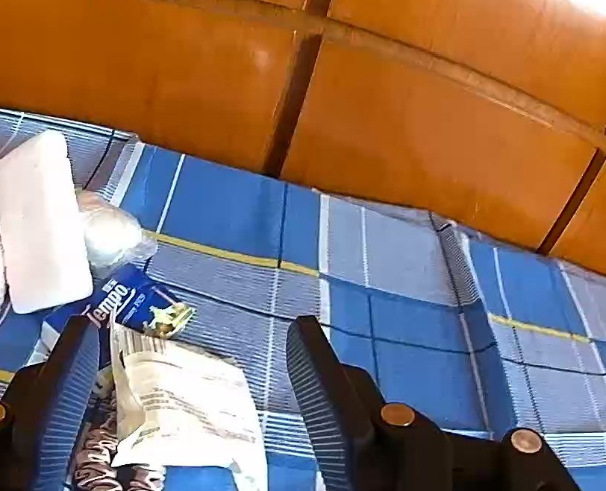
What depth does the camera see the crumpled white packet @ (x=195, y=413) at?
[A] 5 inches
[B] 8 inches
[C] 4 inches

B

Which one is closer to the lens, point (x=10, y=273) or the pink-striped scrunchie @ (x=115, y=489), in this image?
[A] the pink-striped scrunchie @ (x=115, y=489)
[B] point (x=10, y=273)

A

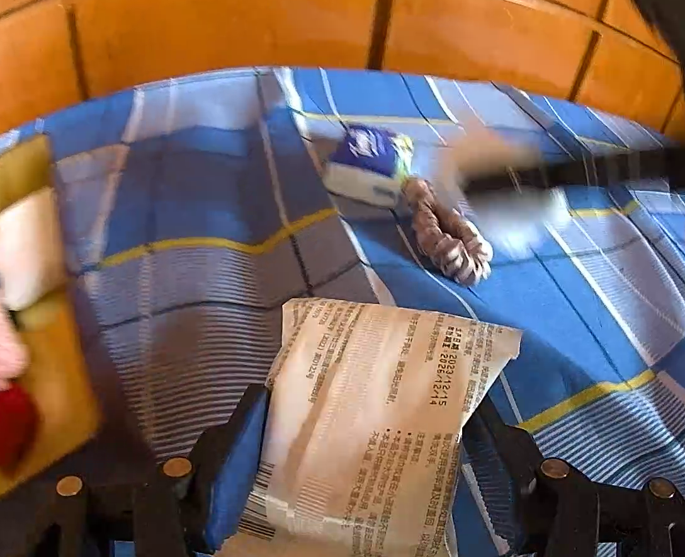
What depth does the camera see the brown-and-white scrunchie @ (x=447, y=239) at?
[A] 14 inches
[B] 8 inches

B

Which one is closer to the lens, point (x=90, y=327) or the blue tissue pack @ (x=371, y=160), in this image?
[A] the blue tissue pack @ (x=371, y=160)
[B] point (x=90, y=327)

B

